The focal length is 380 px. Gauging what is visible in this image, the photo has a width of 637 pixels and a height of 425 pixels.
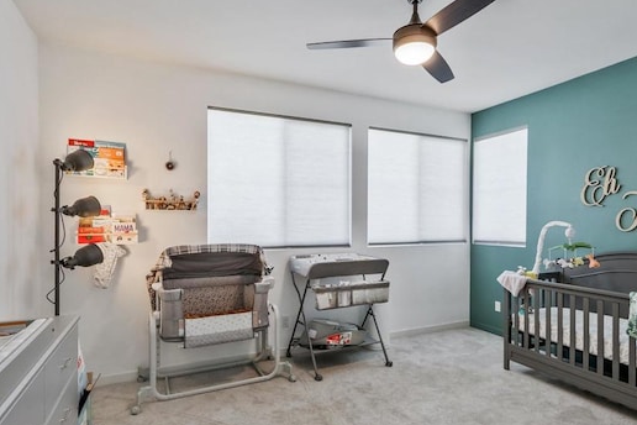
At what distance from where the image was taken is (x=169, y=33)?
281 centimetres

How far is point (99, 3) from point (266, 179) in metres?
1.76

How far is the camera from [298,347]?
365 cm

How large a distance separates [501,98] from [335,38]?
2.23 m

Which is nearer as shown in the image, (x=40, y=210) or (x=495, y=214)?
(x=40, y=210)

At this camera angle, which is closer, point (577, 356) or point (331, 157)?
point (577, 356)

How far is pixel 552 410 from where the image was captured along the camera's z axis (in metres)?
2.45

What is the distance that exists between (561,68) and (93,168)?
398cm

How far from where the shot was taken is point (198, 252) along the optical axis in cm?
306

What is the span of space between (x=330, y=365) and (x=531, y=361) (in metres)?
1.70

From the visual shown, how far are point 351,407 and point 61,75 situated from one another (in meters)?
3.24

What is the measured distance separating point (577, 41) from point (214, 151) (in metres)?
3.01

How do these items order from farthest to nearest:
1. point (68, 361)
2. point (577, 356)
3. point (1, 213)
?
point (577, 356) > point (1, 213) > point (68, 361)

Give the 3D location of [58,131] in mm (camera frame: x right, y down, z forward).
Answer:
(-1951, -602, 2967)

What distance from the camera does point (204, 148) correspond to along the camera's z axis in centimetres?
338

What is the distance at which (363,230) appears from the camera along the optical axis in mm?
4026

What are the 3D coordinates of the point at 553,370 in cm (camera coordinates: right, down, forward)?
(183, 122, 281)

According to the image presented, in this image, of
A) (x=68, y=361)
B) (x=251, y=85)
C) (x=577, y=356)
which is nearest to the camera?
(x=68, y=361)

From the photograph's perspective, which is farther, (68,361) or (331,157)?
(331,157)

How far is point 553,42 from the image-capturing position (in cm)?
283

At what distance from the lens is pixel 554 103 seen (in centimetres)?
371

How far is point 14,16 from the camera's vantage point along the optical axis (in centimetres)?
248

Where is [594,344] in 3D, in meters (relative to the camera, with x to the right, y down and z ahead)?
(1.96, 0.93, 2.56)
